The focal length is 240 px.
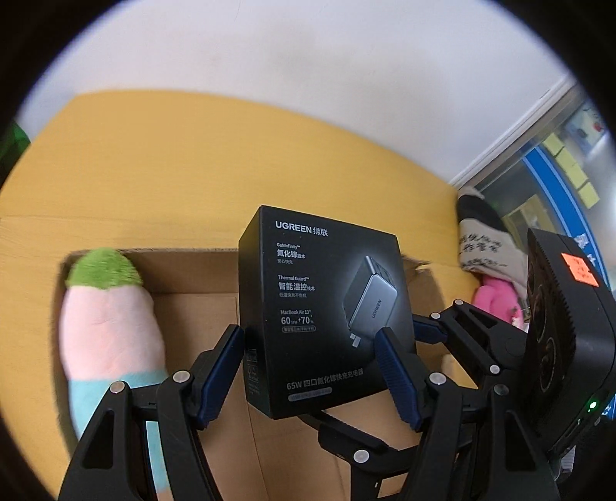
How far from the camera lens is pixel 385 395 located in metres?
0.268

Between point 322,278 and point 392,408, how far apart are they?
263 millimetres

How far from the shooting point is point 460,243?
1.867 ft

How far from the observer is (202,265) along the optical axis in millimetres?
192

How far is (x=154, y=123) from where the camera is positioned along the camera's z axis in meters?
0.301

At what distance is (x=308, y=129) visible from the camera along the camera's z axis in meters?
0.480

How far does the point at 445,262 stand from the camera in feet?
1.608

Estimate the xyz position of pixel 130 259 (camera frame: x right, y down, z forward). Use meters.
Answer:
(-0.147, -0.005, 0.155)

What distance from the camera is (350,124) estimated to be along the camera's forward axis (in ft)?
1.778

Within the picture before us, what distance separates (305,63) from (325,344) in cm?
53.6

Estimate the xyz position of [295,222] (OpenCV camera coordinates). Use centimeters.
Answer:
(-0.7, -2.1, 11.2)

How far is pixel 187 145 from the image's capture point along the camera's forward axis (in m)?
0.312

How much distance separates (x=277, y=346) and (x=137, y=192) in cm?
29.5

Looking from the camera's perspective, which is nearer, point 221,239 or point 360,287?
point 360,287

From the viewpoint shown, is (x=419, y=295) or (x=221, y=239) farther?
(x=419, y=295)

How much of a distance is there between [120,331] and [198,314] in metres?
0.114

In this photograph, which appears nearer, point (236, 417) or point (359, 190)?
point (236, 417)

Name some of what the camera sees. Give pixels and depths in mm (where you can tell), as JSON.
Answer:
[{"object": "open cardboard carton", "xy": [200, 270], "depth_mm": 197}, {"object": "pink plush toy", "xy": [108, 328]}, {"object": "black UGREEN charger box", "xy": [320, 301], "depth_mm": 107}, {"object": "white printed cloth", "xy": [481, 251], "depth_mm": 492}]
